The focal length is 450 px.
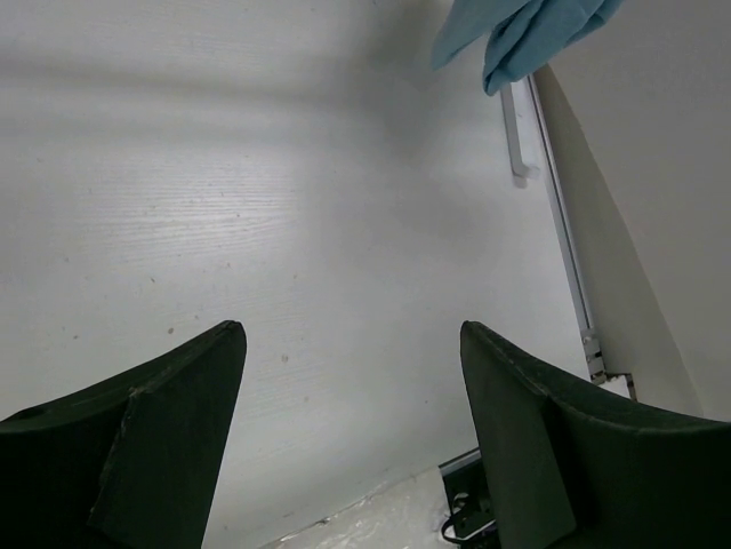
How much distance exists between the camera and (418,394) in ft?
1.683

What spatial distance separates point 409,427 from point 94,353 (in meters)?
0.320

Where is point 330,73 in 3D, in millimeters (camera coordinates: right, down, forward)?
(-45, -242, 521)

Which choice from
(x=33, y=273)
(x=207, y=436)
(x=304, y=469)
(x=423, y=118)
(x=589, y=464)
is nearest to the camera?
(x=589, y=464)

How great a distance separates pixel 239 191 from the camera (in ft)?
1.448

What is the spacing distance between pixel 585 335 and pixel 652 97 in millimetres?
360

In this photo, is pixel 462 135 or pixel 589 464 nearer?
pixel 589 464

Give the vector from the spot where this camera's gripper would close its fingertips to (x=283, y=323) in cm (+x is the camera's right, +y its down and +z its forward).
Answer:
(-7.8, 2.6, 29.4)

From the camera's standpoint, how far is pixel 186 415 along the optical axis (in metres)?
0.102

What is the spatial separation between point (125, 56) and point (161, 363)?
0.415 metres

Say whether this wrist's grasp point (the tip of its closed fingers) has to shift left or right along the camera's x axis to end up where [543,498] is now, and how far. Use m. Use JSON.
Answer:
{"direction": "right", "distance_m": 0.037}

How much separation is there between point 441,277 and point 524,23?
11.15 inches

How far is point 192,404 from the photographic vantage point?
10.5 cm

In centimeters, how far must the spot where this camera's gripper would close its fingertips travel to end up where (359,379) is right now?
33.9

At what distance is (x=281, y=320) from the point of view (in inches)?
17.43

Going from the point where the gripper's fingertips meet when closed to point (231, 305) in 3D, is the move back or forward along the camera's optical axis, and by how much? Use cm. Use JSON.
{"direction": "forward", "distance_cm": 27.0}

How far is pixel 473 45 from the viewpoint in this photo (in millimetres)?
662

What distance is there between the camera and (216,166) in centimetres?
43.4

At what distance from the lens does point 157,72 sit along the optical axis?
41.8 centimetres

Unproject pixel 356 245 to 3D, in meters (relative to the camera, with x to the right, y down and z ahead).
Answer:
(-0.013, -0.040, 0.502)

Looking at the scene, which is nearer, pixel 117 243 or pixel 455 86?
pixel 117 243

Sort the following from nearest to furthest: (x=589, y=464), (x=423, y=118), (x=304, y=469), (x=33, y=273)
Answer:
(x=589, y=464) < (x=33, y=273) < (x=304, y=469) < (x=423, y=118)

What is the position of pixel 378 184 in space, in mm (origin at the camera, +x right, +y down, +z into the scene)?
(12, -114, 531)

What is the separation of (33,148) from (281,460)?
341 millimetres

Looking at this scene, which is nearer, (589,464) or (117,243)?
(589,464)

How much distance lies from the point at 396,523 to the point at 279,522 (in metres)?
0.133

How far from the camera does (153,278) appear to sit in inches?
15.31
